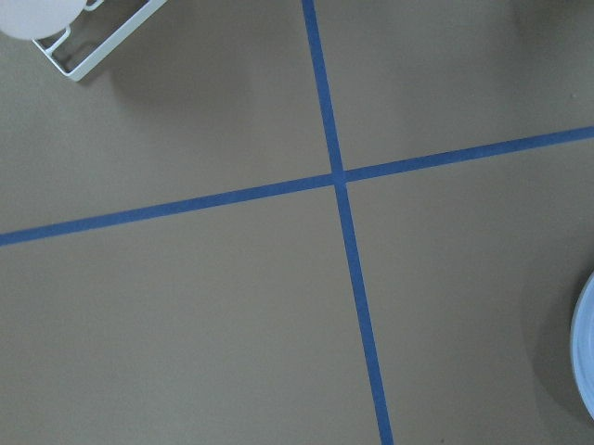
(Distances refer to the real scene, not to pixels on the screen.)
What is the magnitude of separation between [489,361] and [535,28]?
0.288 metres

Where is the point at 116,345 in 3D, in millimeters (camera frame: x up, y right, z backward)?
(-101, -152, -363)

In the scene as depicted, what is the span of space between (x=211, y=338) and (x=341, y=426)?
13.0 centimetres

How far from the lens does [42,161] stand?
37.3 cm

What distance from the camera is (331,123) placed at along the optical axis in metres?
0.371

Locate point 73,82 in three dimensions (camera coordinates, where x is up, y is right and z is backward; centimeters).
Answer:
(12.5, -19.5, -37.5)

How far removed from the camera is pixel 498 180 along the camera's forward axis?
0.366m

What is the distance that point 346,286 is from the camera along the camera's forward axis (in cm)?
36.3

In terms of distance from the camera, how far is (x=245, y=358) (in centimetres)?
36.1

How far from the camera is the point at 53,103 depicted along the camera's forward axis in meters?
0.375

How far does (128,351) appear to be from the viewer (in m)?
0.362

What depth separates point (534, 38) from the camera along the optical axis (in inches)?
14.66

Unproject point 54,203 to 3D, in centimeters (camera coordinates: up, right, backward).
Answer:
(1.9, -20.9, -37.1)

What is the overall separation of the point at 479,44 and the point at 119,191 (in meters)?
0.335

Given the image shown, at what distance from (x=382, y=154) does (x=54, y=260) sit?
0.295 metres

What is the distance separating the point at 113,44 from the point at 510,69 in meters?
0.345

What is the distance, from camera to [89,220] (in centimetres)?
36.9

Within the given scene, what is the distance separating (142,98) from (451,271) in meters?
0.303
